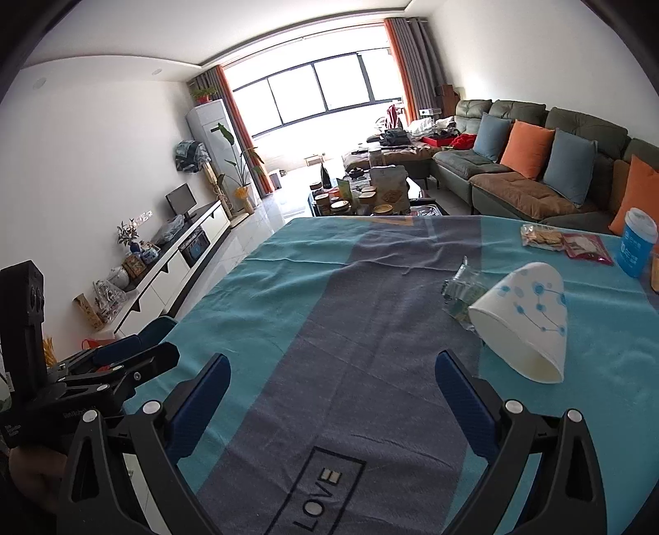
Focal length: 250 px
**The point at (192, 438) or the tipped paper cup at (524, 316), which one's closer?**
the point at (192, 438)

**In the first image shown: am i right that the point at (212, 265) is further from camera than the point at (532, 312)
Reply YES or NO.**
YES

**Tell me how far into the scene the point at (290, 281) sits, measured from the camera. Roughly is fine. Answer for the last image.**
12 inches

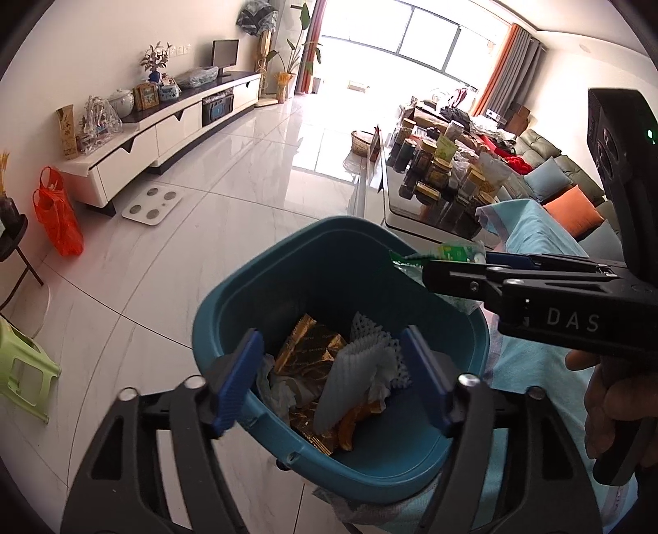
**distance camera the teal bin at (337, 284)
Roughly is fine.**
11 inches

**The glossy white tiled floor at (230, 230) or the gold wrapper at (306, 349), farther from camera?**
the glossy white tiled floor

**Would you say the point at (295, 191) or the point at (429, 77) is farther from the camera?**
the point at (429, 77)

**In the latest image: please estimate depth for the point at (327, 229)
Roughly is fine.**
9 inches

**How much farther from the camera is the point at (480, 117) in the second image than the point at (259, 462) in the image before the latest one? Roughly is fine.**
85 inches

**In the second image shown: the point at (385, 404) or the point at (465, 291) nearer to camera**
the point at (465, 291)

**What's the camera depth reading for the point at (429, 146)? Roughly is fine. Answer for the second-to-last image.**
84 inches

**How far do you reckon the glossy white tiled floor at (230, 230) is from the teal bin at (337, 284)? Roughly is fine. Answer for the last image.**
38 inches

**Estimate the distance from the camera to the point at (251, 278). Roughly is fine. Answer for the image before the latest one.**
14 inches

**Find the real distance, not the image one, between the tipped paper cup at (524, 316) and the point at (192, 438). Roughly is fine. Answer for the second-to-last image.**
8 inches

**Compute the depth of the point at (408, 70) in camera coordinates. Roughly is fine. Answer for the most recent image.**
140 inches

